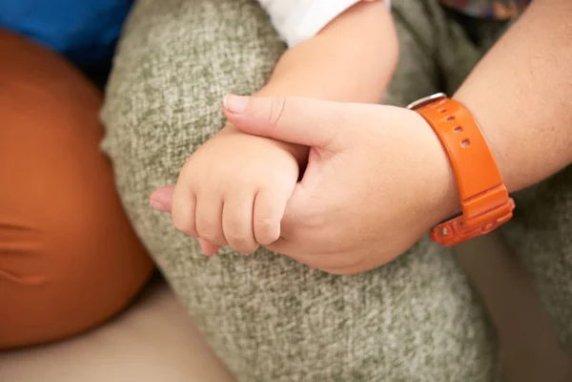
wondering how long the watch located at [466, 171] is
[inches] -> about 2.8 inches
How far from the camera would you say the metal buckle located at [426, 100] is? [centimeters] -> about 39.5 centimeters
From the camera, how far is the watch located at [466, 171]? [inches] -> about 14.5 inches
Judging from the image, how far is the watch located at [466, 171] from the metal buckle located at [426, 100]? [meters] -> about 0.047 meters
